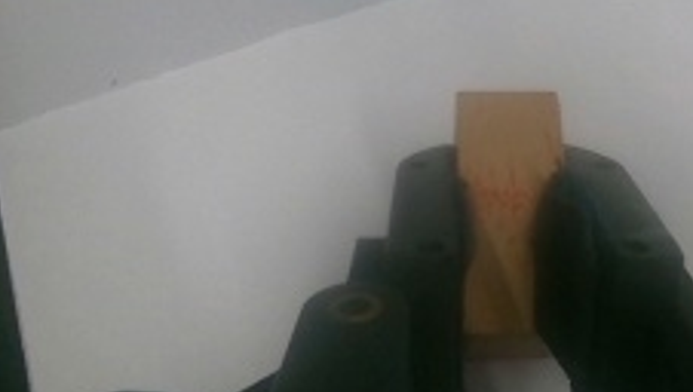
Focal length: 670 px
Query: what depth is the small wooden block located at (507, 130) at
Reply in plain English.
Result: It's 9.4cm away.
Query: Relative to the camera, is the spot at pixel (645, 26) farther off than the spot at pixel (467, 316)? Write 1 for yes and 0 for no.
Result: 1
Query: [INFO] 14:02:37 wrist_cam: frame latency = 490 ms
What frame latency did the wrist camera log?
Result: The wrist camera logged a frame latency of 490 ms.
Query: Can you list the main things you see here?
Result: Wooden block, dark gripper, white surface
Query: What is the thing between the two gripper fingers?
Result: A wooden block
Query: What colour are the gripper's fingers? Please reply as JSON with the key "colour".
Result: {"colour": "black"}
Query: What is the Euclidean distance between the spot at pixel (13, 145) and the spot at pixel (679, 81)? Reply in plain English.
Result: About 12.0cm apart.
